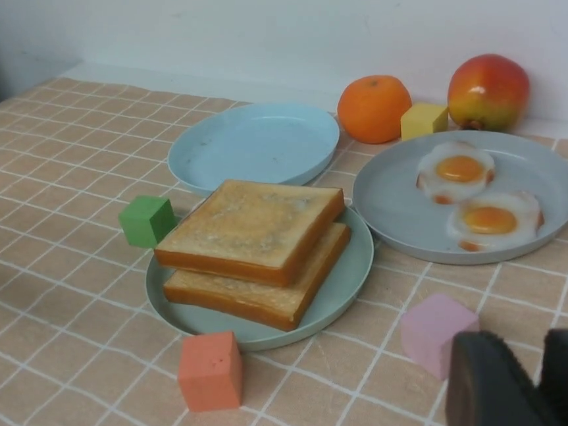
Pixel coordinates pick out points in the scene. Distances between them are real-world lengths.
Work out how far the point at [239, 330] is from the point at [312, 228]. Around 9.4 cm
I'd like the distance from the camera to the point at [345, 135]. Around 65.8 cm
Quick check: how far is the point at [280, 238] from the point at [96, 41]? Around 62.8 cm
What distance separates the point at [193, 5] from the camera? Around 78.4 cm
